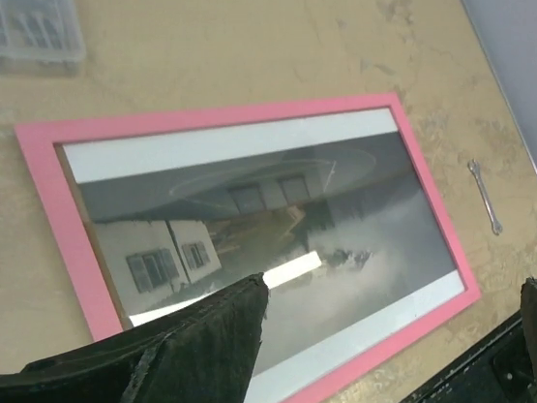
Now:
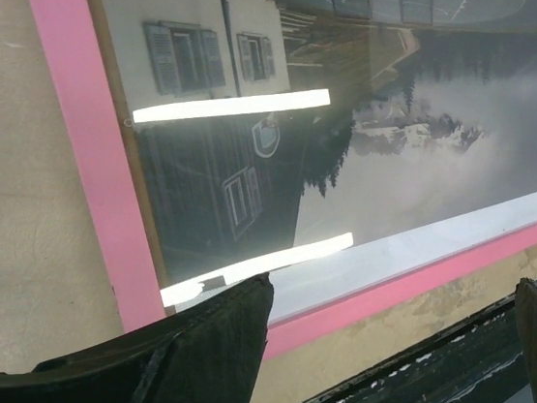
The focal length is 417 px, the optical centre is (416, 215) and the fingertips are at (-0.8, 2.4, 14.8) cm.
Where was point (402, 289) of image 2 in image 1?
[337, 381]
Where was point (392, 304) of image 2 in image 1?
[333, 393]
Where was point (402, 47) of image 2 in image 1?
[293, 218]
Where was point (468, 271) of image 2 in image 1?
[396, 353]
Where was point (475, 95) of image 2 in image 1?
[357, 230]
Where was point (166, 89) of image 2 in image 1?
[143, 289]
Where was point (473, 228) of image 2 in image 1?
[388, 320]
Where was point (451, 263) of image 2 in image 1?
[376, 351]
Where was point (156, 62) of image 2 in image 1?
[136, 276]
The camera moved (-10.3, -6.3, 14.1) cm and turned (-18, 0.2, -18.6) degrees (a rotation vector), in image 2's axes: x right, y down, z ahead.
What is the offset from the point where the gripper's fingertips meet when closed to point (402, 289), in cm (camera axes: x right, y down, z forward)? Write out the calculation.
In image 1: (337, 381)
Lens distortion: small
With the camera's turn undone = (337, 381) rotated by (18, -0.2, 18.6) degrees = (315, 213)
Shift in x = 315 - 402 = -87 px
Pixels from centre = 315 - 416 = -101 px
Depth = (focal length × move right - pixels from centre × move ahead) / shift = (417 × (-10.3) - (-101) × 14.1) / (-87) = (-4295.1 - (-1424.1)) / (-87) = -2871 / (-87) = 33.0 cm
Right of the camera = (x - centre x) × depth / focal length = (402 - 416) × 33.0 / 417 = -1.1 cm
Down from the camera = (y - centre y) × depth / focal length = (289 - 215) × 33.0 / 417 = 5.9 cm
Offset = (right, down, depth) - fingertips = (-1.1, 5.9, 33.0) - (-0.8, 2.4, 14.8) = (-0.3, 3.5, 18.2) cm
Between the fingers? no
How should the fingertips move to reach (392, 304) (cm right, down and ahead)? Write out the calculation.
In image 1: (333, 393)
Lens distortion: small
With the camera's turn undone = (333, 393) rotated by (18, -0.2, 18.6) degrees = (308, 222)
Shift in x = 308 - 392 = -84 px
Pixels from centre = 308 - 416 = -108 px
Depth = (focal length × move right - pixels from centre × move ahead) / shift = (417 × (-10.3) - (-108) × 14.1) / (-84) = (-4295.1 - (-1522.8)) / (-84) = -2772.3 / (-84) = 33.0 cm
Right of the camera = (x - centre x) × depth / focal length = (392 - 416) × 33.0 / 417 = -1.9 cm
Down from the camera = (y - centre y) × depth / focal length = (304 - 215) × 33.0 / 417 = 7.0 cm
Offset = (right, down, depth) - fingertips = (-1.9, 7.0, 33.0) - (-0.8, 2.4, 14.8) = (-1.1, 4.6, 18.2) cm
Between the fingers? no
